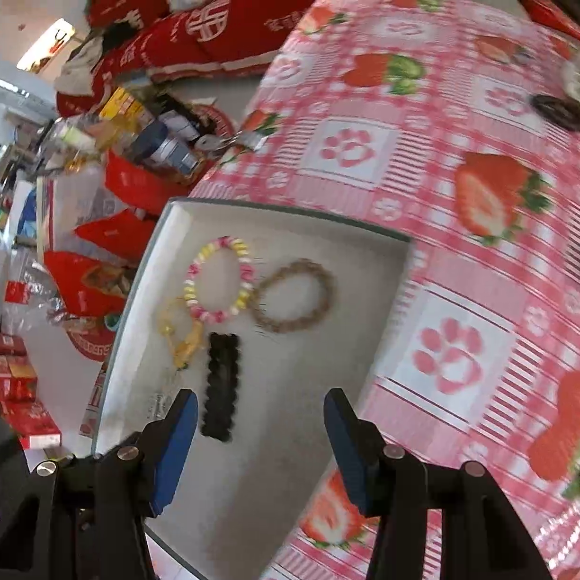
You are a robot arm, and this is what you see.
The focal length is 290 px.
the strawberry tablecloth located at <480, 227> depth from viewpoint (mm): 147
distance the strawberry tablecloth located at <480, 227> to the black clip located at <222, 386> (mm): 219
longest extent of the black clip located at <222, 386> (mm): 82
